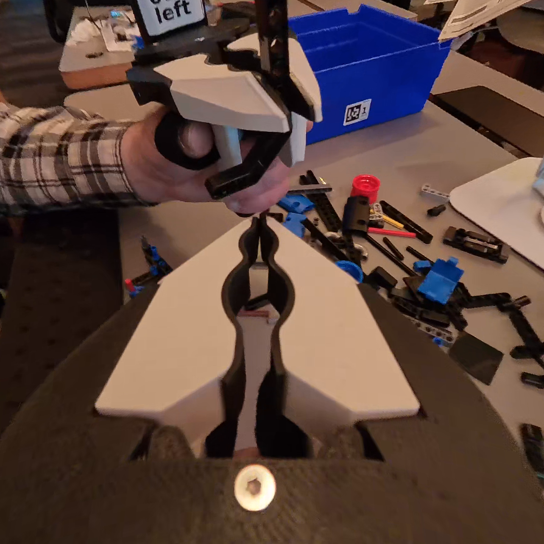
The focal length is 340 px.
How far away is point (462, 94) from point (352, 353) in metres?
0.646

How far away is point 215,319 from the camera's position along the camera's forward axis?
0.083m

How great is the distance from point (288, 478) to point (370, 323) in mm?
42

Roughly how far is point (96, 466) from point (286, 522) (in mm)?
31

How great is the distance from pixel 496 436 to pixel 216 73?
0.465 ft

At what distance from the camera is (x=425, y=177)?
422mm

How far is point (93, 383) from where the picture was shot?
6.8 centimetres

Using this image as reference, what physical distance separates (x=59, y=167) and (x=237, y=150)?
0.757 feet

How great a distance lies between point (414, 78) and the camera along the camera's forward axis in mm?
463

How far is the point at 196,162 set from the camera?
181 millimetres

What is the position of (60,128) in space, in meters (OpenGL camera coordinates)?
(-0.199, 0.135, -0.302)

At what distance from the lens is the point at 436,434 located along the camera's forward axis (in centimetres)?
6.4

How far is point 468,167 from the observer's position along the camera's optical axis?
431 mm

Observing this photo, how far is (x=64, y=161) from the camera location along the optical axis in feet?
0.972

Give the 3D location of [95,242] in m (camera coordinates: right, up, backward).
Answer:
(-0.181, 0.031, -0.337)

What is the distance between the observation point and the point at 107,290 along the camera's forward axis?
0.992 ft

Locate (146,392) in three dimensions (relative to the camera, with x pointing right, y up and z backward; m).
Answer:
(-0.025, -0.023, -0.067)
